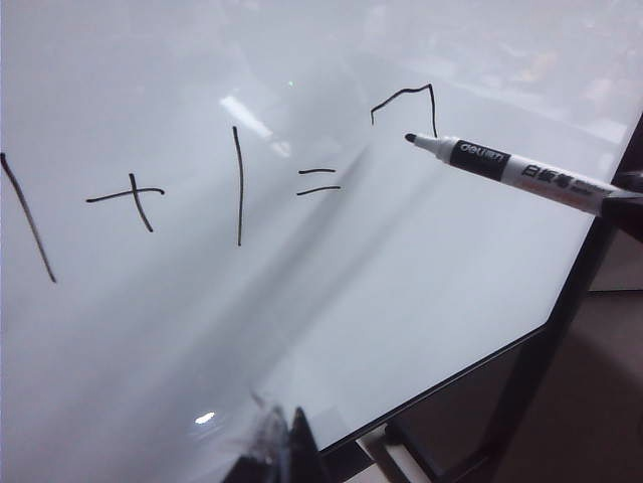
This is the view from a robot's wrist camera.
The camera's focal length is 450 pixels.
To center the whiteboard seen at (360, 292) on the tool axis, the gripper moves 0.030 metres to the right and 0.122 metres down.
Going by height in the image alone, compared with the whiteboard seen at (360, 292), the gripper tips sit lower.
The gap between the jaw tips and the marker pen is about 0.180 metres.
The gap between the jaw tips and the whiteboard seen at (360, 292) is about 0.255 metres.
